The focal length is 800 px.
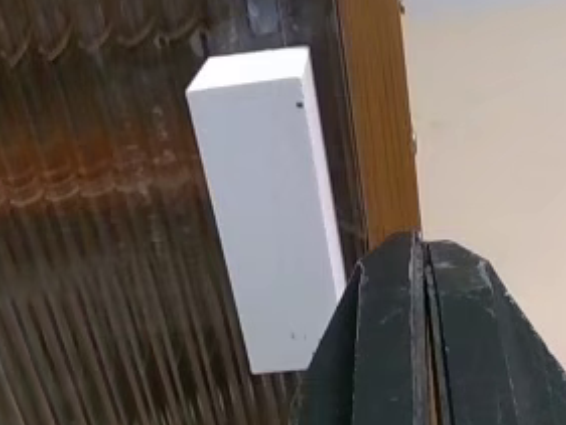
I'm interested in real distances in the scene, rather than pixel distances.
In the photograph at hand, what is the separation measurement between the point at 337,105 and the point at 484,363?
71 millimetres

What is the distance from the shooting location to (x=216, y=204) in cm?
13.3

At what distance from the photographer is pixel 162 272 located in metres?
0.173

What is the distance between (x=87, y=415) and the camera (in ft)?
0.615

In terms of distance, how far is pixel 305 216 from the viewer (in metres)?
0.133

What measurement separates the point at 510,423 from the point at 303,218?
2.65 inches

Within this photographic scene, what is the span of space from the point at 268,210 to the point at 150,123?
0.038 metres

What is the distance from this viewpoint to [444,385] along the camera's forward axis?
0.077 metres

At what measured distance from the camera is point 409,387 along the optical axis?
0.076 m

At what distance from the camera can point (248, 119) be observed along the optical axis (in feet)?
0.419

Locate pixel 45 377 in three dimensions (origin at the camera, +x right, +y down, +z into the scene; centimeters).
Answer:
(-5.6, 3.9, 18.9)

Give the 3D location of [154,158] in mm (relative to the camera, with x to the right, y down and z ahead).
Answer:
(-26, -11, 161)

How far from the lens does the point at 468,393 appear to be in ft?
0.245

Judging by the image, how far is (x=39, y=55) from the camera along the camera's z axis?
152mm

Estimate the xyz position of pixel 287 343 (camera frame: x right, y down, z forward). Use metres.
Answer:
(0.001, 0.022, 0.131)

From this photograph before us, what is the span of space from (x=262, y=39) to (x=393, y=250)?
60 millimetres

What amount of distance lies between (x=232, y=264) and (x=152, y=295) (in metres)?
0.047

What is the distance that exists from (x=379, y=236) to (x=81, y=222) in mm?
66
